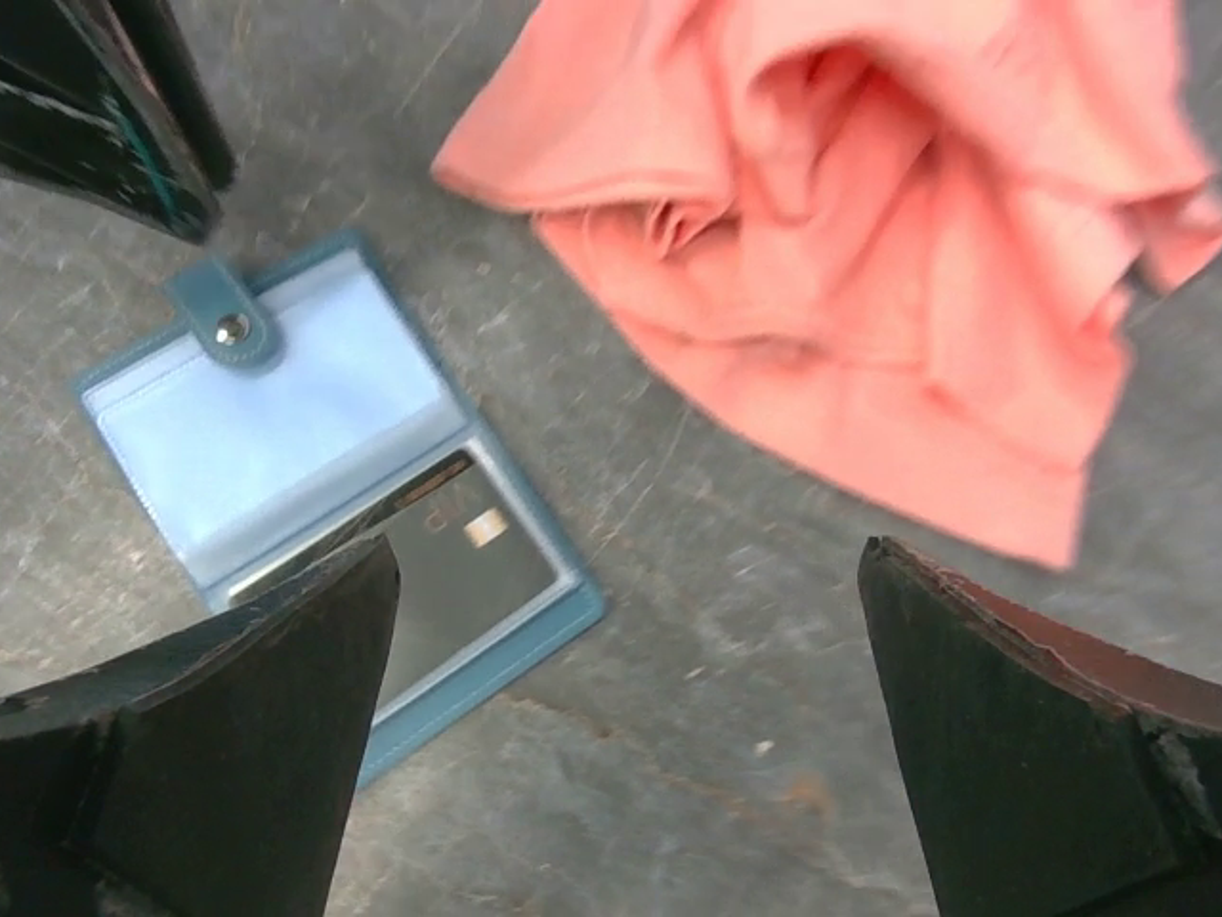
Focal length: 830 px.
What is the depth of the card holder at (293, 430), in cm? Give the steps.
Real size ≈ 16.2 cm
Edges: (179, 275), (479, 702)
Apparent size = √((479 - 179)² + (702 - 275)²) = 522 px
Distance = focal length · real size / apparent size = 830 · 16.2 / 522 = 25.8 cm
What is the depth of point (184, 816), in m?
0.079
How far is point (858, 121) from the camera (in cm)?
29.1
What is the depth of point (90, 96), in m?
0.187
